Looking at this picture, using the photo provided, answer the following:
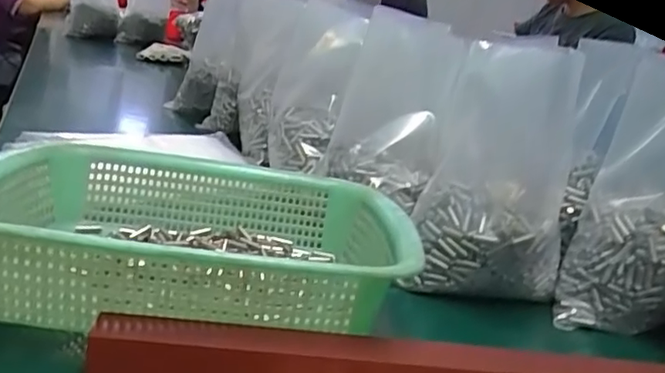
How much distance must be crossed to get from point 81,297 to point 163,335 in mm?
53

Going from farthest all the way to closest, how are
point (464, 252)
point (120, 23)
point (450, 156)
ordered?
point (120, 23), point (450, 156), point (464, 252)

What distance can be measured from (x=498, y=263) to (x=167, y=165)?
11.93 inches

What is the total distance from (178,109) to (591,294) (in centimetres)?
73.1

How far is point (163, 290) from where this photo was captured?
17.03 inches

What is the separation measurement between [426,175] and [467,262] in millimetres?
115

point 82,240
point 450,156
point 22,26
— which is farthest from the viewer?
point 22,26

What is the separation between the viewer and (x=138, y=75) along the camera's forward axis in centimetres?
150.0

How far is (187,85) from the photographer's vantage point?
973 mm

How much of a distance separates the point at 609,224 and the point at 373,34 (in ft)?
0.95

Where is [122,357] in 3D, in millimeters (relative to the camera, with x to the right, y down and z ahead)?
(-114, 93, 321)

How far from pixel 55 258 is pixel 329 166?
0.958ft

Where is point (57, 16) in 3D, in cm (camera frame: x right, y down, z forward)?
(-87.6, -54.2, 189.0)

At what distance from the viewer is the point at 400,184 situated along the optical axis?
569mm

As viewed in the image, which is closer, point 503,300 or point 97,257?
point 97,257

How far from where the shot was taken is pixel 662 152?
45.6 centimetres

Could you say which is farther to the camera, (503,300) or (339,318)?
(503,300)

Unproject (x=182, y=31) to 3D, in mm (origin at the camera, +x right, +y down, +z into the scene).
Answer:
(-399, -411, 1577)

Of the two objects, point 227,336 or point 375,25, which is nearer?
point 227,336

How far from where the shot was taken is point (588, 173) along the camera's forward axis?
22.25 inches

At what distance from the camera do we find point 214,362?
1.077ft

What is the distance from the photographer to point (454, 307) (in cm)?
53.1

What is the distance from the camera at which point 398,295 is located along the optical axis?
1.715ft
